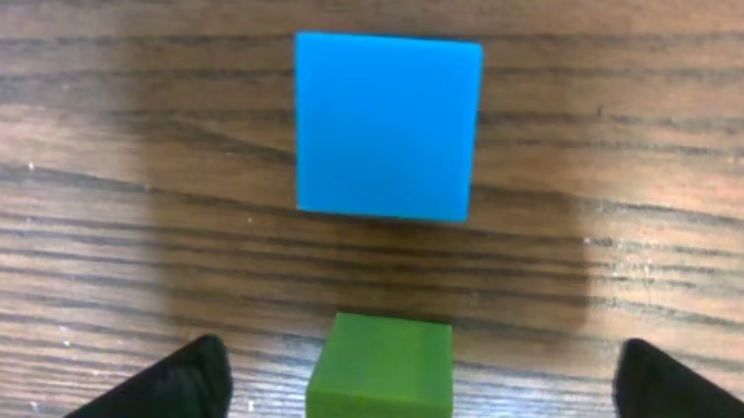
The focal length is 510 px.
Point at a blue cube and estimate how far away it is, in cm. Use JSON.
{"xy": [388, 88], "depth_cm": 7.5}
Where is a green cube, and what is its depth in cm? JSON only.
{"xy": [378, 403], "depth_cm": 8.8}
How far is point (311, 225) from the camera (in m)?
0.106
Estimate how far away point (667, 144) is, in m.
0.098
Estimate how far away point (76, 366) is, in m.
0.120
